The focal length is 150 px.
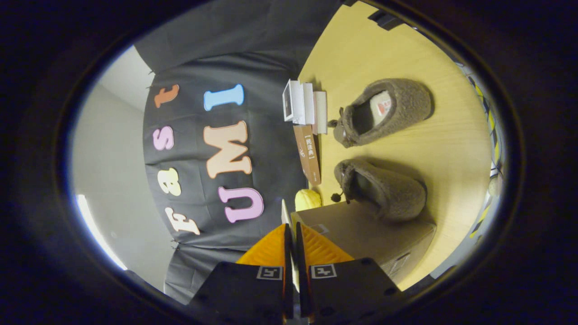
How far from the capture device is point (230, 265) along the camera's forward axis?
2.44 inches

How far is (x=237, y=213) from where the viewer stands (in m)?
0.984

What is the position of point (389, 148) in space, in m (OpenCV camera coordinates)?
(0.163, -0.039, 0.209)

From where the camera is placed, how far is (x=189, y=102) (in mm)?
796

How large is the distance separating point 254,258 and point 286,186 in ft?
2.973

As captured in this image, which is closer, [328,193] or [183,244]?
[328,193]

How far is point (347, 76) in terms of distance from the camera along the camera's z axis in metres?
0.264

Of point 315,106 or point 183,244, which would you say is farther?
point 183,244

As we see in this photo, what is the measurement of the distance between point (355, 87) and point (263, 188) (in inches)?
34.10

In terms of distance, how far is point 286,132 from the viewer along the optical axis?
91.2 centimetres

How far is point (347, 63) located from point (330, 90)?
0.137 meters

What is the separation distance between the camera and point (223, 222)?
0.987 metres

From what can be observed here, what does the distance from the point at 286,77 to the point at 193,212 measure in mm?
1358

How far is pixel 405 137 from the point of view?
16.7 cm

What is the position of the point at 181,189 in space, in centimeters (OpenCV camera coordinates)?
(-87.2, 18.8, 90.7)

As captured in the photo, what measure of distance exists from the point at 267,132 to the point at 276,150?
150 mm

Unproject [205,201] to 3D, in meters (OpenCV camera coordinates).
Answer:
(-0.652, 0.288, 0.945)

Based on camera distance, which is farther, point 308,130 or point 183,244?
point 183,244

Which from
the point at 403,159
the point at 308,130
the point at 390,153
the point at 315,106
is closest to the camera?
the point at 403,159

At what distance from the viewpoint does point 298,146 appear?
0.676 m

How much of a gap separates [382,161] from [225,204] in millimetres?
1027

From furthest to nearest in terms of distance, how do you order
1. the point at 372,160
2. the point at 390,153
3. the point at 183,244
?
the point at 183,244 → the point at 372,160 → the point at 390,153

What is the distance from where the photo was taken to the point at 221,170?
36.18 inches
